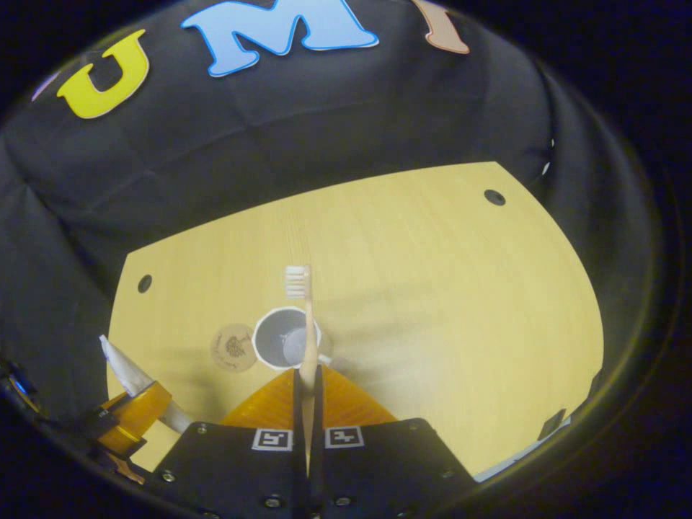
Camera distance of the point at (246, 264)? About 0.412 m from the camera.
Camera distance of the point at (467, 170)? About 0.551 m from the camera.
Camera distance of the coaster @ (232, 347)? About 0.306 m from the camera.
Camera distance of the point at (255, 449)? About 0.050 m from the camera.
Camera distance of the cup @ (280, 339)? About 0.288 m from the camera.
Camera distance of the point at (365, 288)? About 0.369 m from the camera.
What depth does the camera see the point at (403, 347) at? About 0.300 m.
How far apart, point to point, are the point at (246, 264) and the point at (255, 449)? About 0.400 m, straight-line.
